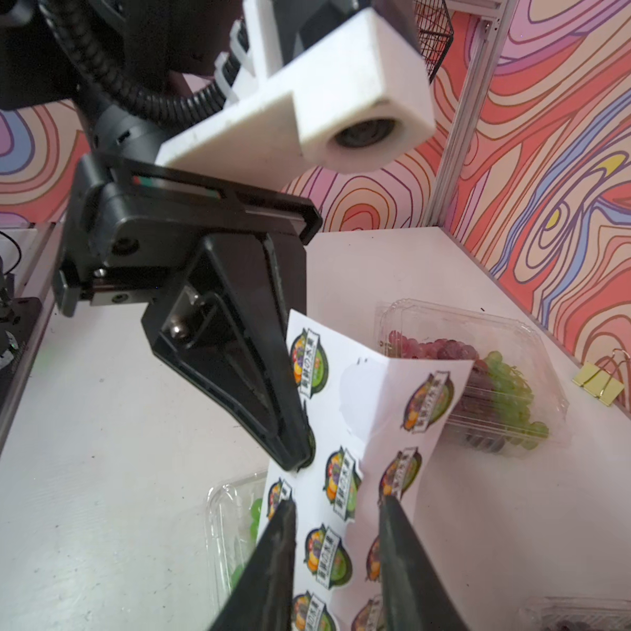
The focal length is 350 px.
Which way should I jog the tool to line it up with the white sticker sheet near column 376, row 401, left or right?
The white sticker sheet near column 376, row 401? right.
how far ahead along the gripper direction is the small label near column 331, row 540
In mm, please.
15 millimetres from the fingertips.
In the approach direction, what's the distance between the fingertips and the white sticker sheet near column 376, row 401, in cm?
It's 2.3 centimetres.
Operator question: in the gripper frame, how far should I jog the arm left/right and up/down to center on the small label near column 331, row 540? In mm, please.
The gripper should go 4 millimetres to the left and 34 millimetres down.
